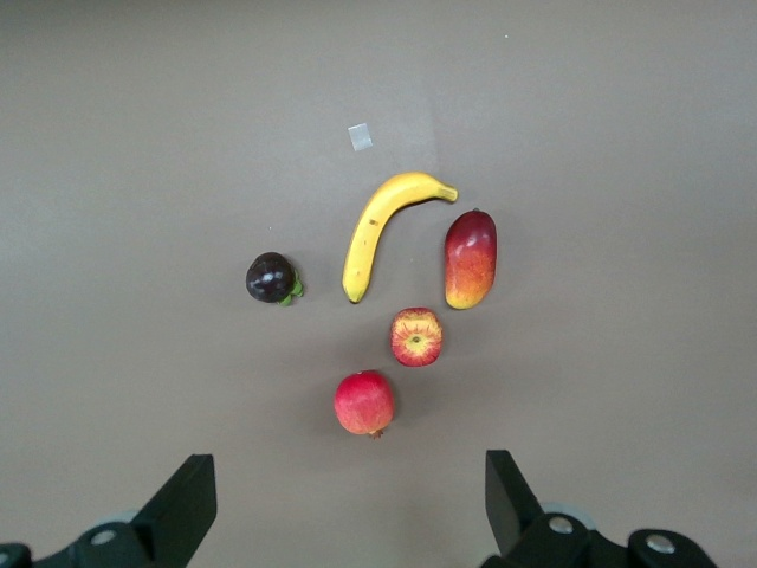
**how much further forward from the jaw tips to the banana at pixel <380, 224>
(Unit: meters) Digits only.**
0.402

